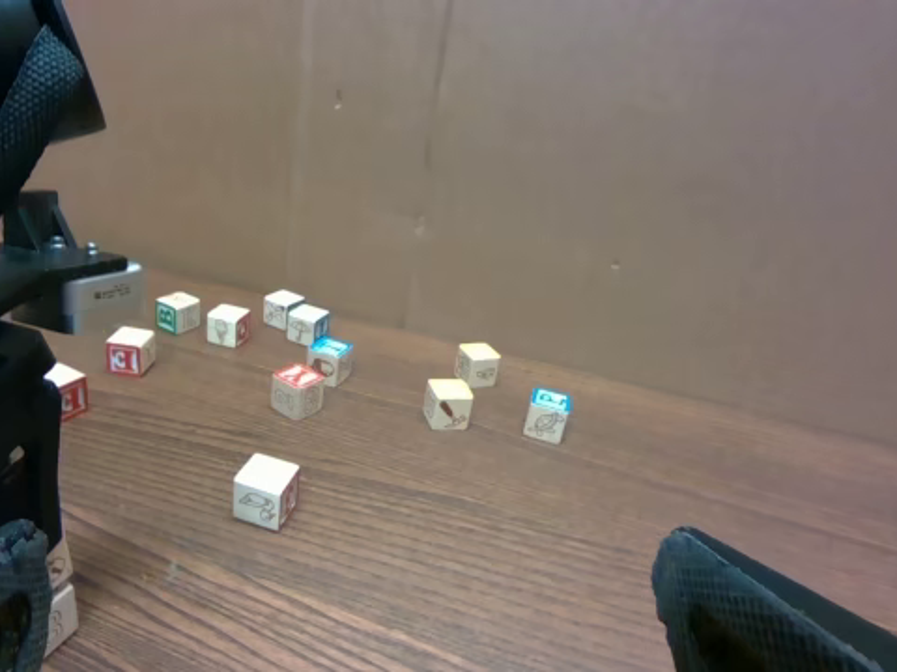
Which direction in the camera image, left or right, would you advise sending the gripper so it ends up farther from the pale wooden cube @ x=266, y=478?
Right.
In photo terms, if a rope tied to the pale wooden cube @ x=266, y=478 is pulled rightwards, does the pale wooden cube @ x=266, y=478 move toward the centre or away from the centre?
Toward the centre.
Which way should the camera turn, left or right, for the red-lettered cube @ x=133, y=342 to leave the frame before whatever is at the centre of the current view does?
Right.
